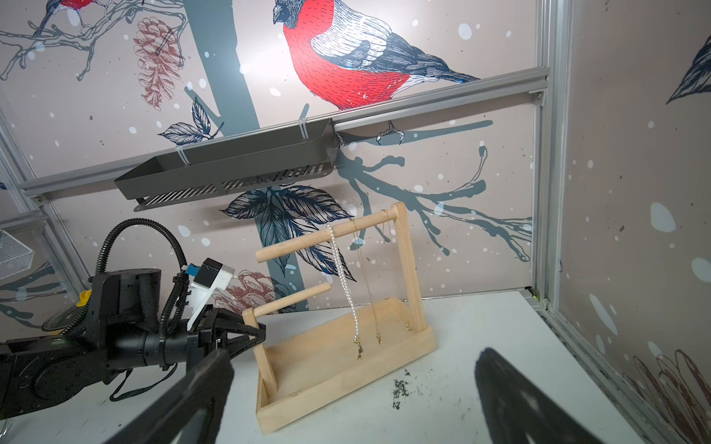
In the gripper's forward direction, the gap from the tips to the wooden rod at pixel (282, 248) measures 249 millimeters.
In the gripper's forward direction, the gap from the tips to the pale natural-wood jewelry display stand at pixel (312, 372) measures 236 millimeters.
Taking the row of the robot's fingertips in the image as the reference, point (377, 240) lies above it.
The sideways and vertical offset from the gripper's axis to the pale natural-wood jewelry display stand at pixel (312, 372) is 80 millimeters to the left and 361 millimeters down.
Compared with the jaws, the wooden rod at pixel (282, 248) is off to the left.
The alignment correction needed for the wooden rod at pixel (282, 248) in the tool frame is 108 millimeters to the left and 114 millimeters down.
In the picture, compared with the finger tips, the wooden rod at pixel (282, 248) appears higher.
